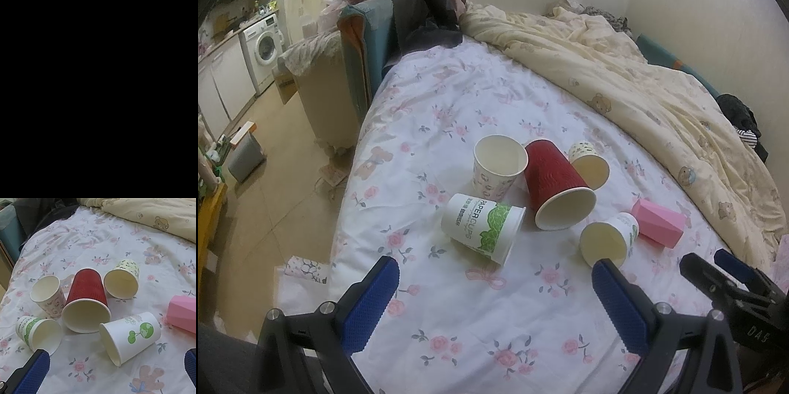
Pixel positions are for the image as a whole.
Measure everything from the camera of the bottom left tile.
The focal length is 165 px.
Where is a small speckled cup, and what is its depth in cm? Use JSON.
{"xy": [122, 282], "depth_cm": 32.3}
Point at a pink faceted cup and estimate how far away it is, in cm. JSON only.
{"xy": [194, 317], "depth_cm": 23.9}
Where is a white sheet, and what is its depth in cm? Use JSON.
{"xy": [177, 393], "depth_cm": 20.6}
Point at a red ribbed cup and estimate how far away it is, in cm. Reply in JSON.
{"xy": [86, 302], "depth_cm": 26.3}
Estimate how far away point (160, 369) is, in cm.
23.9
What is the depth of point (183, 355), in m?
0.25
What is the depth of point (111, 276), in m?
0.32
